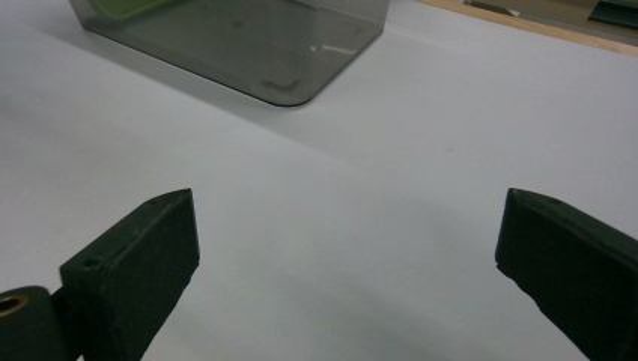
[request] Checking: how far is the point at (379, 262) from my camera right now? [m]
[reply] Roughly 0.15m from the viewpoint.
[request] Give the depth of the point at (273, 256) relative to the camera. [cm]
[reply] Looks like 15cm.
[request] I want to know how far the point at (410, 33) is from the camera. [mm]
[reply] Its depth is about 304mm.
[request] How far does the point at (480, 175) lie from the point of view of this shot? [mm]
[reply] Its depth is about 187mm.
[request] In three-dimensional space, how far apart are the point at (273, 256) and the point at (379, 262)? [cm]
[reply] They're about 5cm apart.
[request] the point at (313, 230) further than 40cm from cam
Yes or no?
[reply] No
